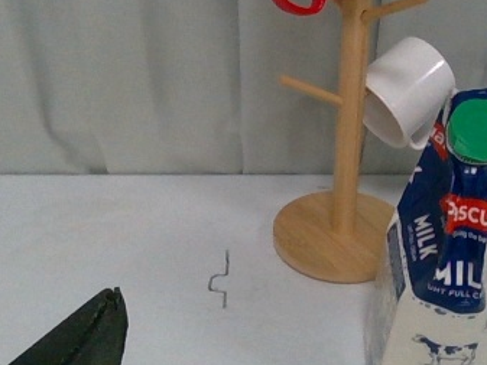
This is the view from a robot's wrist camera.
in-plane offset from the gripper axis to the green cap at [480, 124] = right by 8 cm; down by 5 cm
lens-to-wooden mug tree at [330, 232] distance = 52 cm
